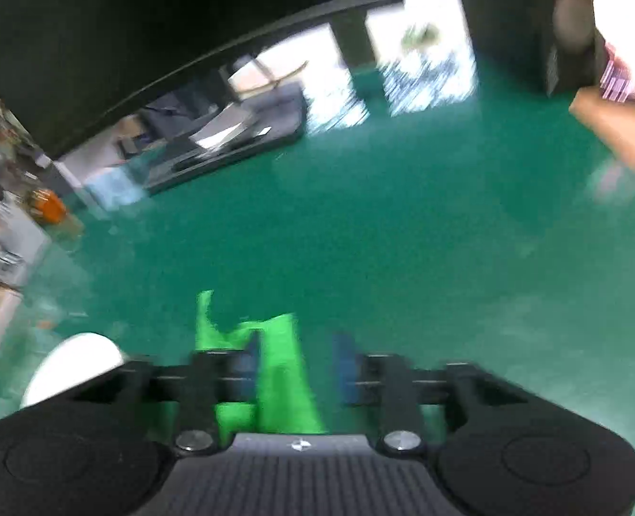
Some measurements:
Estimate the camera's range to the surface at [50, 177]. I'd say 41.7 in.
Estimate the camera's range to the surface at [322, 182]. I'd say 11.9 in.
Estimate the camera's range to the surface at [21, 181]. I'd say 20.8 in.
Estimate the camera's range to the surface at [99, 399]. I'd say 2.5 in.
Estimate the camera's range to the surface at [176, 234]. I'd say 13.0 in.
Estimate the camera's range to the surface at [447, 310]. I'd say 7.3 in.
